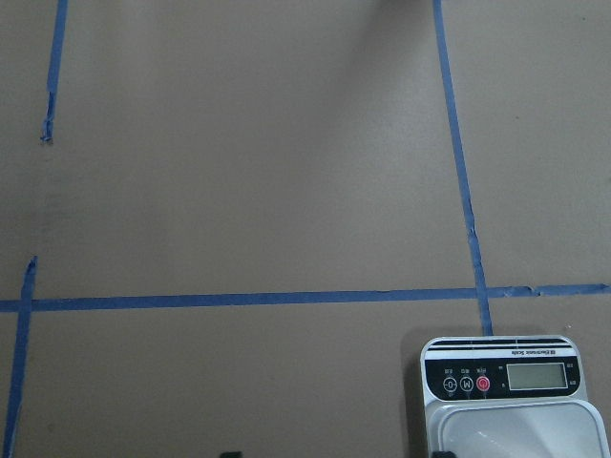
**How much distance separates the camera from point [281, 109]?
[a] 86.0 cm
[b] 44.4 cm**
[b] 44.4 cm

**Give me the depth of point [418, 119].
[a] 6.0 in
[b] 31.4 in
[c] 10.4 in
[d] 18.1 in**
[d] 18.1 in

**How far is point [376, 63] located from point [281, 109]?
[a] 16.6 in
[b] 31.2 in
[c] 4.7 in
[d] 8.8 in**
[c] 4.7 in

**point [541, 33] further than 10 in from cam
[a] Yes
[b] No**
[a] Yes

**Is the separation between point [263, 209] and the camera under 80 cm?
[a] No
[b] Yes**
[b] Yes

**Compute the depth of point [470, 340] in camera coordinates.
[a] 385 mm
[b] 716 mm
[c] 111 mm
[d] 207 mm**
[a] 385 mm

